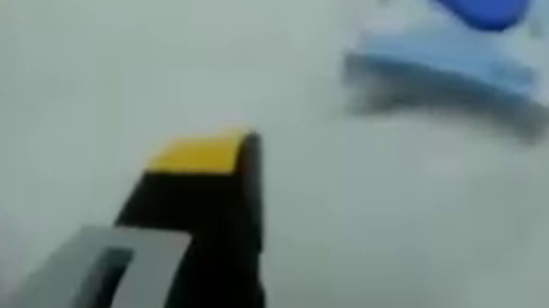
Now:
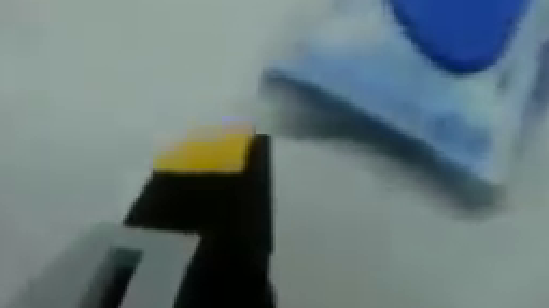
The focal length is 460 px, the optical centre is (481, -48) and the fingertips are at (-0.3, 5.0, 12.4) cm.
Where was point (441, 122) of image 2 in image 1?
[496, 66]
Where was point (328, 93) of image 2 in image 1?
[400, 63]
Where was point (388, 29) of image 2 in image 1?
[430, 7]
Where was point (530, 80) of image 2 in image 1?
out of view
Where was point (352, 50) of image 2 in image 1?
[406, 29]
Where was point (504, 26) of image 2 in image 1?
out of view
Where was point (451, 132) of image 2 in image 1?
[506, 72]
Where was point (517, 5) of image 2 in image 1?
out of view
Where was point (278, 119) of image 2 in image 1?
[347, 101]
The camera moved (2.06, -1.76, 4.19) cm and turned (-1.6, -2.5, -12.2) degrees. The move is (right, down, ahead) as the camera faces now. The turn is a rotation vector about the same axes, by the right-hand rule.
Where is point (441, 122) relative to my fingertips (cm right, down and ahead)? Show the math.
Match in image 1: (496, 66)
Lens distortion: too large to triangulate
Estimated depth ≈ 17.4 cm
Right of the camera ≈ -1.6 cm
Down from the camera ≈ 6.8 cm
Offset = (right, down, depth) − fingertips = (-1.6, 6.8, 17.4) − (-0.3, 5.0, 12.4) = (-1.3, 1.8, 5.0) cm
Between the fingers? no
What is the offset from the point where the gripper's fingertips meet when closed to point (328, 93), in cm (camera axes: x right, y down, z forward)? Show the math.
Match in image 1: (400, 63)
Lens distortion: too large to triangulate
Estimated depth ≈ 16.1 cm
Right of the camera ≈ -5.8 cm
Down from the camera ≈ 5.3 cm
Offset = (right, down, depth) − fingertips = (-5.8, 5.3, 16.1) − (-0.3, 5.0, 12.4) = (-5.5, 0.3, 3.7) cm
Between the fingers? no
